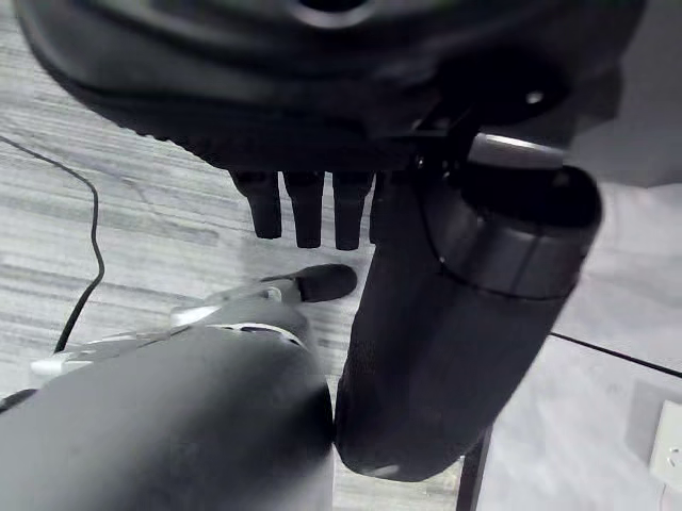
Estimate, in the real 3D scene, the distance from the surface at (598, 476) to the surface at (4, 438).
approx. 583 millimeters

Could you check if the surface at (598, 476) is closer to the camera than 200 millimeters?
nope

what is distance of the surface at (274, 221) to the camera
approx. 156 millimeters

